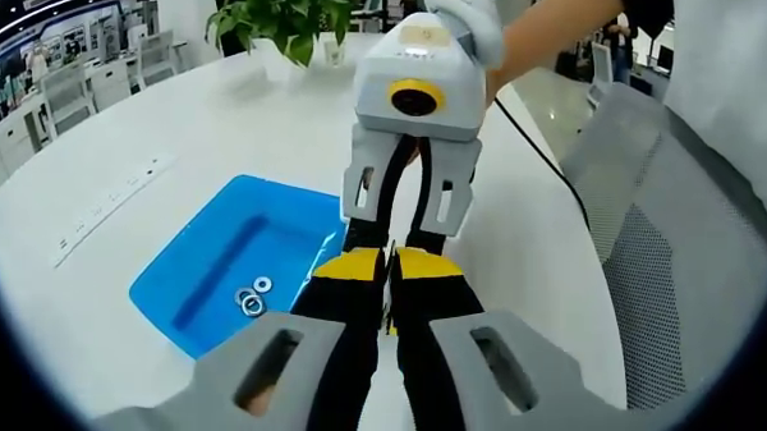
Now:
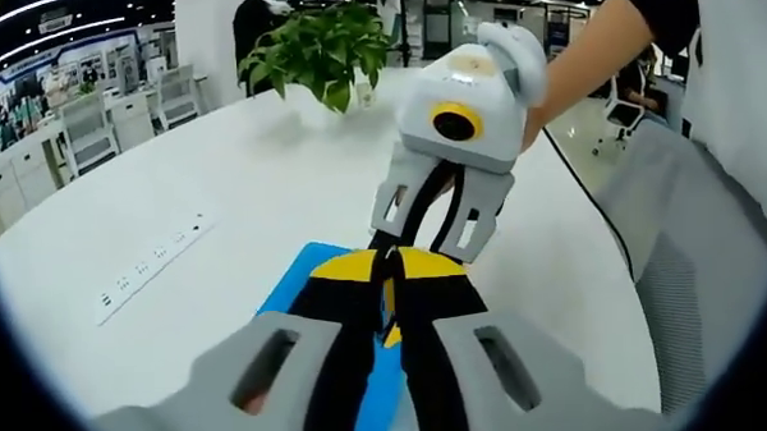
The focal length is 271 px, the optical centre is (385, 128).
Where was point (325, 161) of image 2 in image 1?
[282, 111]
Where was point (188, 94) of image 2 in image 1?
[167, 60]
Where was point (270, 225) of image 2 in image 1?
[217, 168]
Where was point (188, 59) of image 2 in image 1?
[169, 26]
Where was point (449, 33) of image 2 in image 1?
hidden
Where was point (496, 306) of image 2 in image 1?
hidden
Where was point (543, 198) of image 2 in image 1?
[502, 154]
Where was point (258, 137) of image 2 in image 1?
[224, 92]
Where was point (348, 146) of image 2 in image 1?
[308, 98]
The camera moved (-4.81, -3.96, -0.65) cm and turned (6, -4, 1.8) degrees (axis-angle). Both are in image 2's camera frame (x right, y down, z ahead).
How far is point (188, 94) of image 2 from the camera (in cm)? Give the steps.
Same point in image 1: (167, 60)
Lens distortion: too large to triangulate
Estimated depth ≈ 220.0 cm
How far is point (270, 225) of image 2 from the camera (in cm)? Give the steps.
Same point in image 1: (217, 168)
Lens distortion: too large to triangulate
Estimated depth ≈ 33.9 cm
